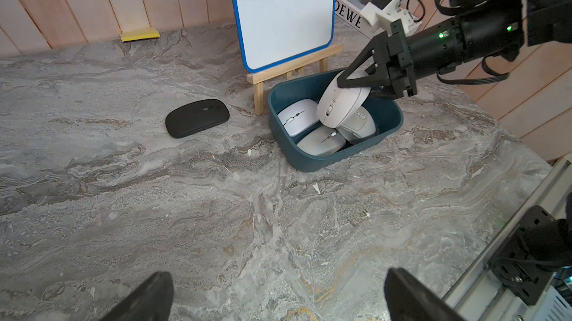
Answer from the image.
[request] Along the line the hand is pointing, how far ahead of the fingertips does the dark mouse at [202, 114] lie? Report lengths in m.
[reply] 0.320
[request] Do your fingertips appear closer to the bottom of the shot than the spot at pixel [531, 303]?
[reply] no
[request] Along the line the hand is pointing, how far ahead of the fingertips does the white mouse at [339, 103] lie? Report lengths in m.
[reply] 0.286
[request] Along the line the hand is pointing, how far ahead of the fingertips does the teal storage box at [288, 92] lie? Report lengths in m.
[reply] 0.364
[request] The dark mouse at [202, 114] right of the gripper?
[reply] no
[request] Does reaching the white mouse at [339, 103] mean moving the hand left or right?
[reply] right
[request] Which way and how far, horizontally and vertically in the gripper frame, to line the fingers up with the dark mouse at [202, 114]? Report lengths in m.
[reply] 0.135 to the left; 0.043 down
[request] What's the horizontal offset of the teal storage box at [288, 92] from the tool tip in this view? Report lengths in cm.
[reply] 1.7 to the right
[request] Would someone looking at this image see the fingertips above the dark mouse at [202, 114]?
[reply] no
